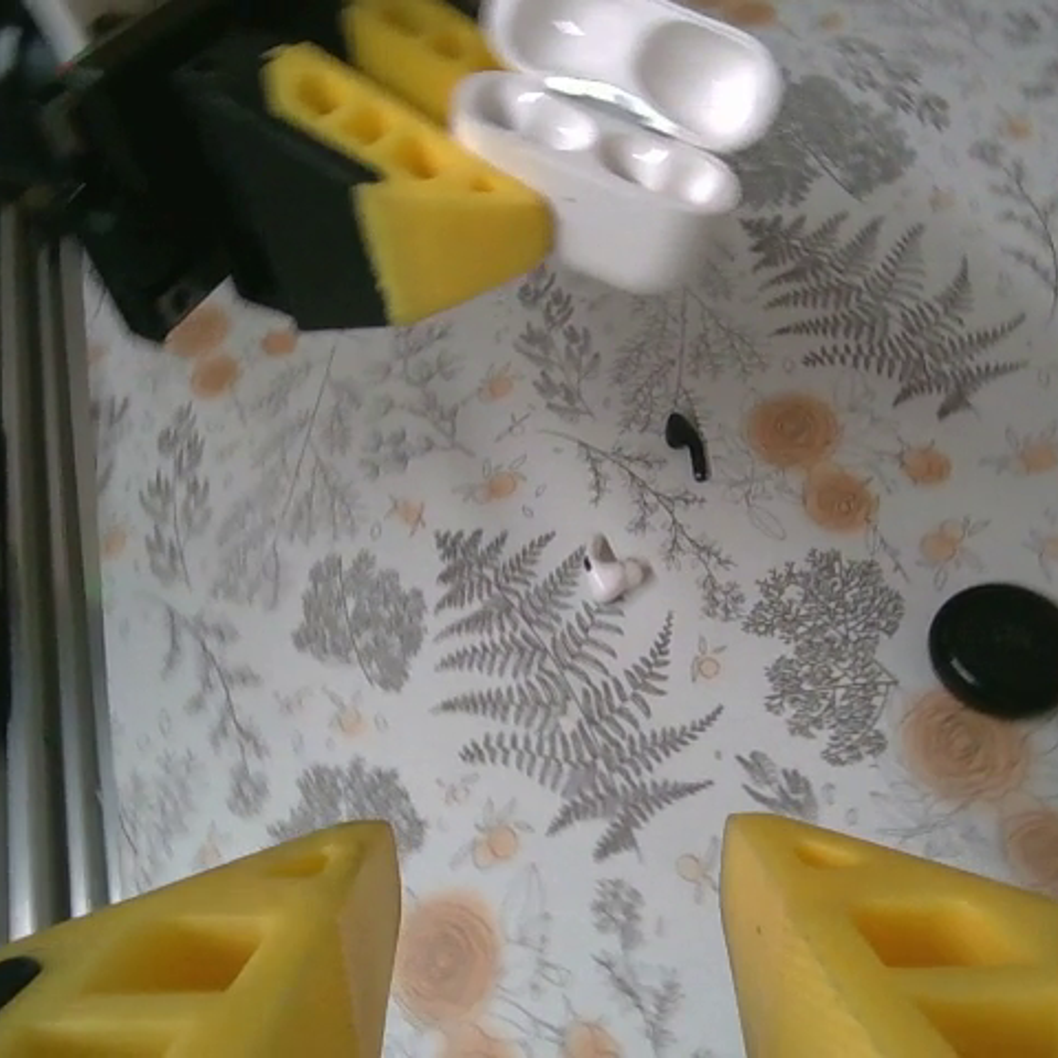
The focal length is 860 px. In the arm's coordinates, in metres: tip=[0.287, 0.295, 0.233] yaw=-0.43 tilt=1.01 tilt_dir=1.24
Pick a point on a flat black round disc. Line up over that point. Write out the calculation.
Flat black round disc: at (1006, 649)
Where the gripper would land: (669, 998)
Gap right in the image: about 0.125 m
Gap up in the image: about 0.100 m
Image right, in the arm's axes = (cos(yaw), sin(yaw)) = (cos(-0.43), sin(-0.43)) = (0.909, -0.417)
Image up, in the arm's axes = (-sin(yaw), cos(yaw)) = (0.417, 0.909)
Move = gap right * image right + gap up * image up = 0.125 * (0.909, -0.417) + 0.100 * (0.417, 0.909) = (0.155, 0.039) m
New position = tip + move = (0.287, 0.295) + (0.155, 0.039) = (0.442, 0.334) m
Length of the move = sqrt(0.155^2 + 0.039^2) = 0.160 m
Already lined up (within 0.02 m)? 0.160 >= 0.02, so no
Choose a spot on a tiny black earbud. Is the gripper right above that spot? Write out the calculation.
Tiny black earbud: at (691, 448)
Where the gripper would land: (669, 998)
Gap right in the image: about 0.028 m
Gap up in the image: about 0.212 m
Image right, in the arm's axes = (cos(yaw), sin(yaw)) = (cos(-0.43), sin(-0.43)) = (0.909, -0.417)
Image up, in the arm's axes = (-sin(yaw), cos(yaw)) = (0.417, 0.909)
Move = gap right * image right + gap up * image up = 0.028 * (0.909, -0.417) + 0.212 * (0.417, 0.909) = (0.114, 0.181) m
New position = tip + move = (0.287, 0.295) + (0.114, 0.181) = (0.401, 0.476) m
Length of the move = sqrt(0.114^2 + 0.181^2) = 0.214 m
Lined up (within 0.02 m)? 0.214 >= 0.02, so no
